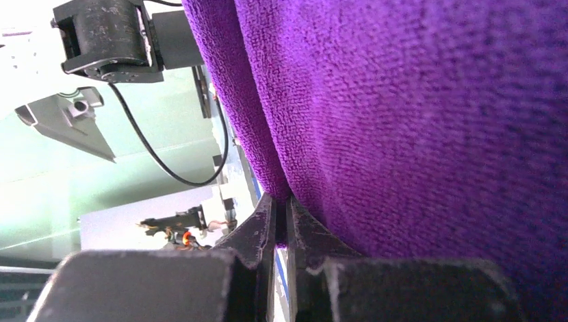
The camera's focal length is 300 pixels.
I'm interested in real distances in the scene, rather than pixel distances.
| Euclidean the spot at pixel (67, 232)–the spot at pixel (469, 159) | 2.50 meters |
| Euclidean the spot at pixel (299, 107)–the spot at pixel (259, 160) | 0.03 meters |
| Euclidean the spot at pixel (104, 125)–the spot at pixel (142, 52) | 1.37 meters |
